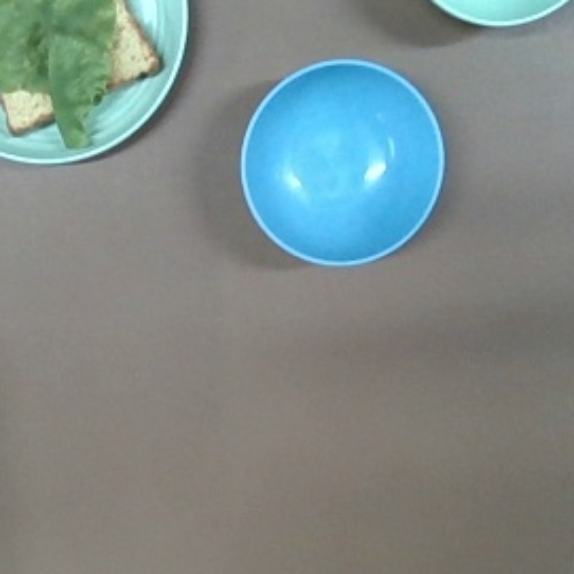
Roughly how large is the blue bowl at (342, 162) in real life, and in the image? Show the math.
True span ~ 13.5 cm
Edge pixels: (343, 60), (343, 265)
Span in the image = 265 - 60 = 205 px
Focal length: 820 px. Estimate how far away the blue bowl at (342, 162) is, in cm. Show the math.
Distance = focal length * true span / span in the image = 820 * 13.5 / 205 = 54.0 cm
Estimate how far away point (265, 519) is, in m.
0.662
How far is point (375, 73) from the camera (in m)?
0.535
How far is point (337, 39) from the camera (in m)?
0.578
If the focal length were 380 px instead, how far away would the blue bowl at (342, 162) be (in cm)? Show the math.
Distance = focal length * true span / span in the image = 380 * 13.5 / 205 = 25.0 cm
